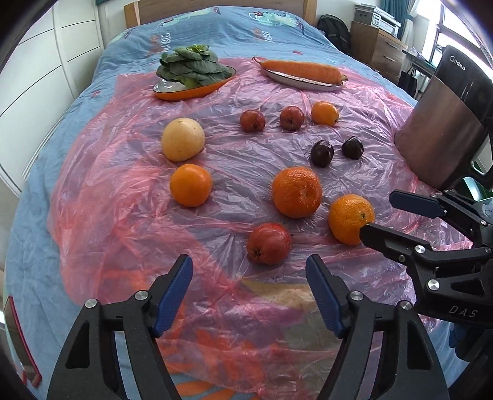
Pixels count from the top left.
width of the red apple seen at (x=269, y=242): 3.2cm.
